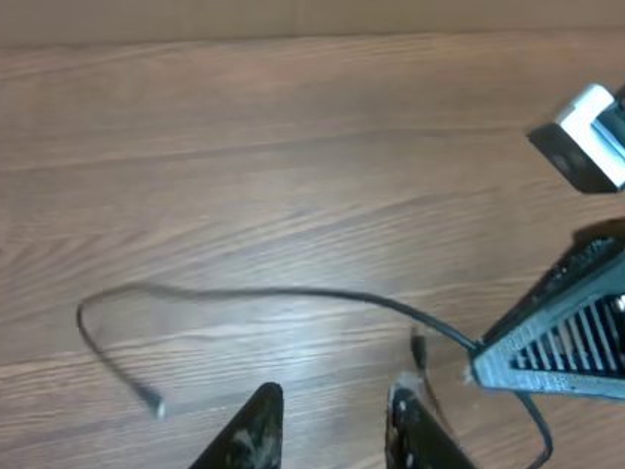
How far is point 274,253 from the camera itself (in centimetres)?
56.4

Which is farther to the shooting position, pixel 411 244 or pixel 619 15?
pixel 619 15

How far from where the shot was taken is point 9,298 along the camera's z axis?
50.9 centimetres

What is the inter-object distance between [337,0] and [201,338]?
0.454m

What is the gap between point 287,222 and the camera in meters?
0.580

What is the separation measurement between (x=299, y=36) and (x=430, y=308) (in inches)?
16.16

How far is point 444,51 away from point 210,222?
1.406 feet

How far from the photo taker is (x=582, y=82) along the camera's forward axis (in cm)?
72.9

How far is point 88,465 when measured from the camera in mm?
468

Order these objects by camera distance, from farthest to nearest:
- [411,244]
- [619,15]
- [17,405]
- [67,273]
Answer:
[619,15], [411,244], [67,273], [17,405]

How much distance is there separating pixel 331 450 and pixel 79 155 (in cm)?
43.2

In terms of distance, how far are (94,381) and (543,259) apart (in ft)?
1.792

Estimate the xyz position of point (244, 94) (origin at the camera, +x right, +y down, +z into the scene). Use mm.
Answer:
(-86, -180, 631)

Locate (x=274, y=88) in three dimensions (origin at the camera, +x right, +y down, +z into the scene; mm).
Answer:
(-49, -191, 640)

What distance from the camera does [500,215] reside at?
62.6 centimetres

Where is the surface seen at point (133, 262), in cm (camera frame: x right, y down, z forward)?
(-19.4, 3.1, 53.9)

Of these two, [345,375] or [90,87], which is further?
[90,87]

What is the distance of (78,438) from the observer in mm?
474

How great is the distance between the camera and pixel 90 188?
559 mm

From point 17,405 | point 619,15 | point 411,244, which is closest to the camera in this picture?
point 17,405

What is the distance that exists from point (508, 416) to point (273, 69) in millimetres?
522

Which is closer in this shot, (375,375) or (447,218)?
(375,375)

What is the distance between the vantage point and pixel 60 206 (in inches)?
21.59
